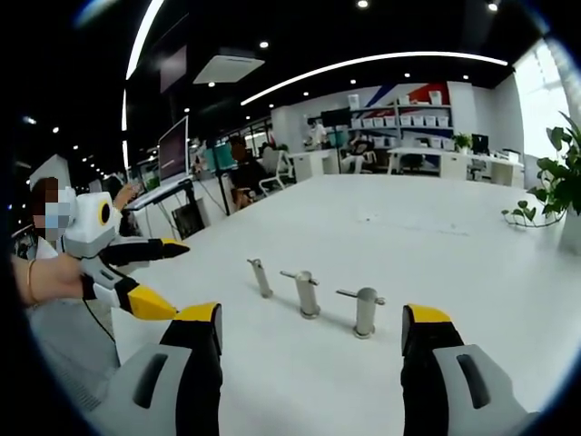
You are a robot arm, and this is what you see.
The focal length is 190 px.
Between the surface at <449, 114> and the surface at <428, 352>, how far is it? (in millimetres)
5695 mm

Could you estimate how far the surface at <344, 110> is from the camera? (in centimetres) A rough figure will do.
355 cm

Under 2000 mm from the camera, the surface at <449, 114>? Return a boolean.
false

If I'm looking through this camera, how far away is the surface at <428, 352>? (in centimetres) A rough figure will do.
7 cm

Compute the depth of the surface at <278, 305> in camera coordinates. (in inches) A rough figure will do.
10 in

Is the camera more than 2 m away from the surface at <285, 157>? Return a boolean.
true

